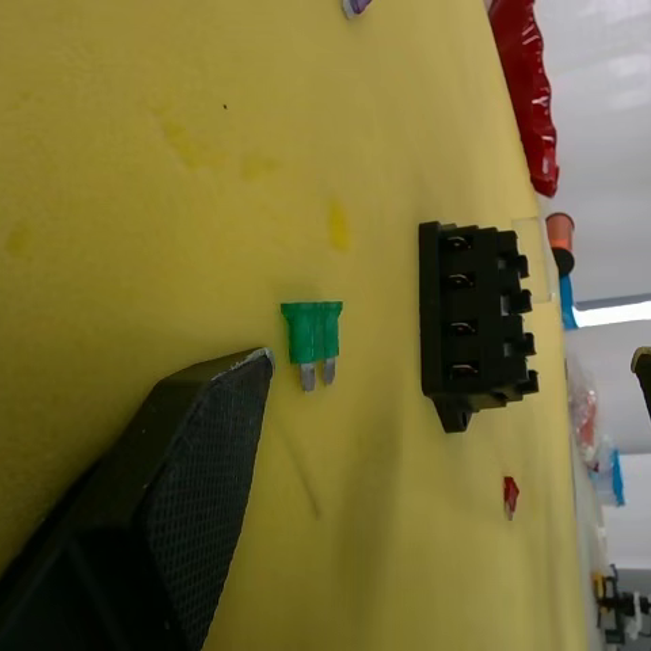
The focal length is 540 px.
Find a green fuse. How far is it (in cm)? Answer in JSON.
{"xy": [331, 308], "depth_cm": 12.1}
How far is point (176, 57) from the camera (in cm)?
9.4
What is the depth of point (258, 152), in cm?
11.2
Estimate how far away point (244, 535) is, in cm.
8.9
